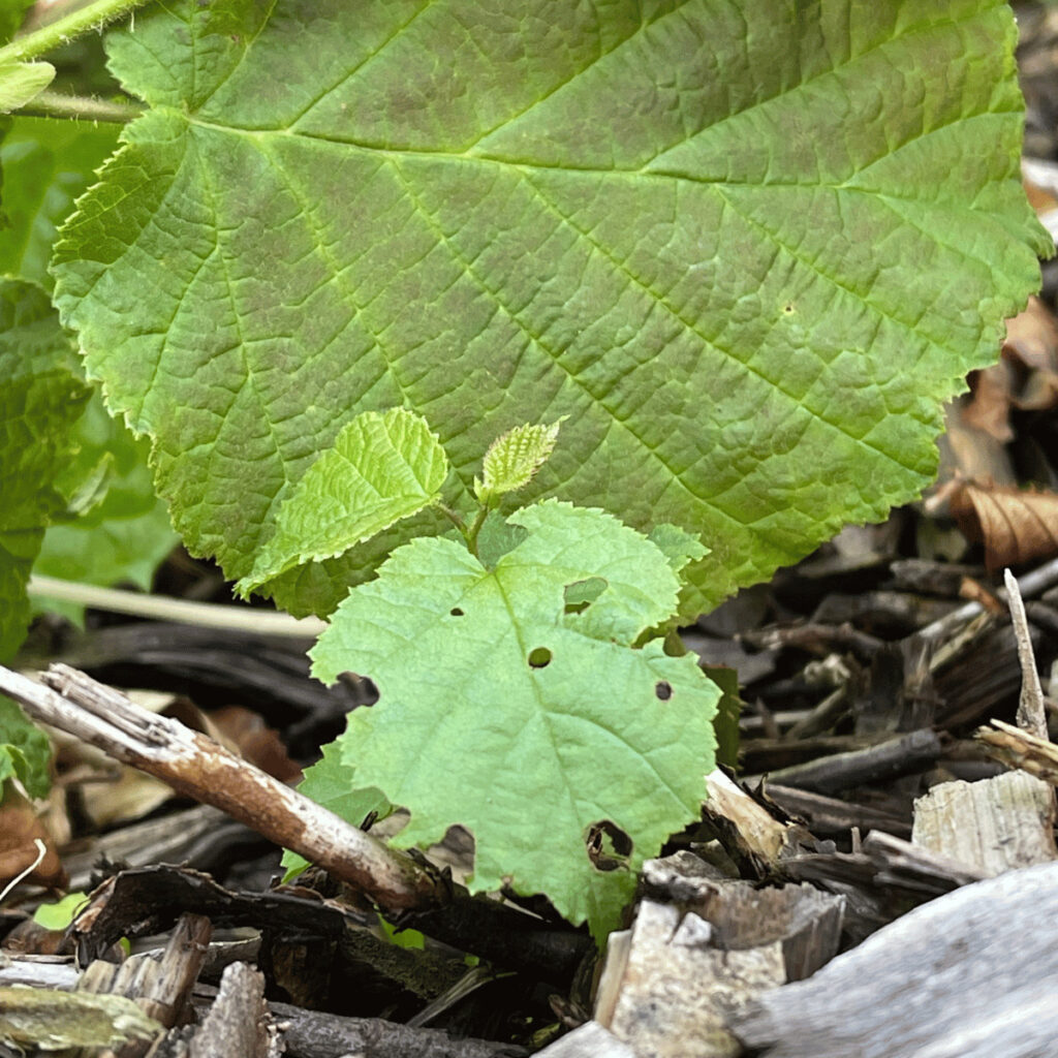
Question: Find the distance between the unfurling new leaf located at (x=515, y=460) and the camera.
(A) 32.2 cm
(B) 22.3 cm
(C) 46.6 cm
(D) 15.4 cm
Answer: B

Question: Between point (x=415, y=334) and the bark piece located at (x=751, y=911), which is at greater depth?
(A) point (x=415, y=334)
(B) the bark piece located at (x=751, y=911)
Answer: A

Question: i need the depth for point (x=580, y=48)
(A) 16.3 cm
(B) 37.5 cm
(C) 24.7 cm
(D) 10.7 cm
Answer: C

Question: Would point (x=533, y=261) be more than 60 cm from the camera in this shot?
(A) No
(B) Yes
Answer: A

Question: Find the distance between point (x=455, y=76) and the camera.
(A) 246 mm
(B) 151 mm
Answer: A

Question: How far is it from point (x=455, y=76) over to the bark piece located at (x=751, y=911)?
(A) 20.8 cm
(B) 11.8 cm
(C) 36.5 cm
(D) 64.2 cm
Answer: B

